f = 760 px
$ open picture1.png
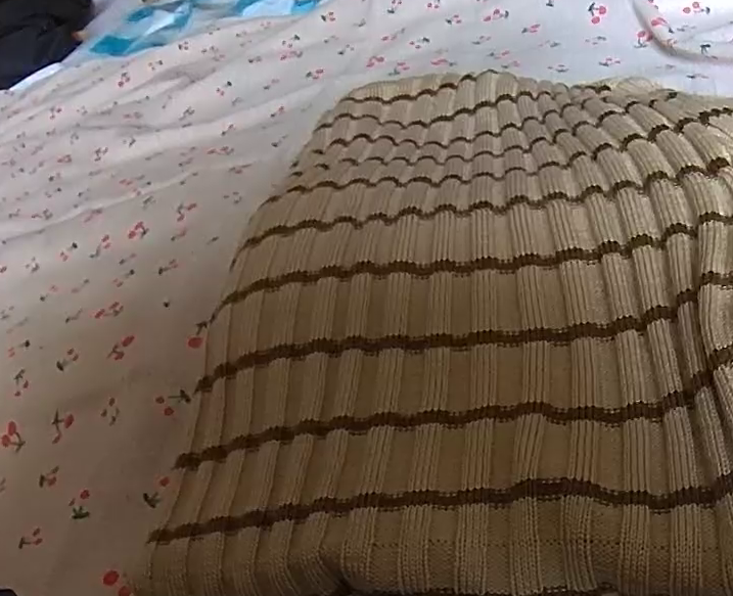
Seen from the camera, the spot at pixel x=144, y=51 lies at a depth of 83.0 centimeters.
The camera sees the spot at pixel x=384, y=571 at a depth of 16.5 centimeters.
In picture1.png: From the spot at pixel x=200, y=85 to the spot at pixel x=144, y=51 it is 28.2 centimeters.
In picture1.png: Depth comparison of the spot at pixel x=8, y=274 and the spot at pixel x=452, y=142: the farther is the spot at pixel x=8, y=274.
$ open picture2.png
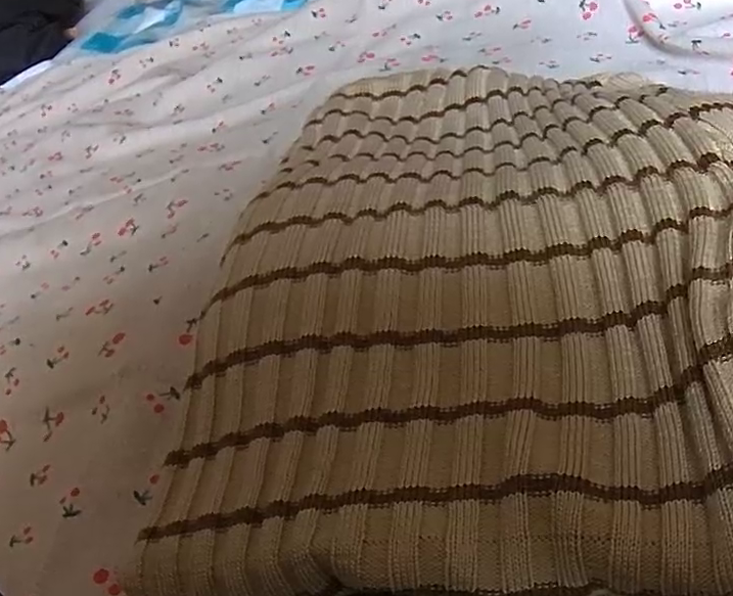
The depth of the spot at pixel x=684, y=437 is 15.9 centimeters.
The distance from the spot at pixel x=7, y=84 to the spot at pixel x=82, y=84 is 21.7 centimeters.
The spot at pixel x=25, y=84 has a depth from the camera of 86.6 centimeters.
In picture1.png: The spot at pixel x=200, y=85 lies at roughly 60.4 centimeters from the camera.
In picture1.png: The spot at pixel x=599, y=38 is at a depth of 46.3 centimeters.
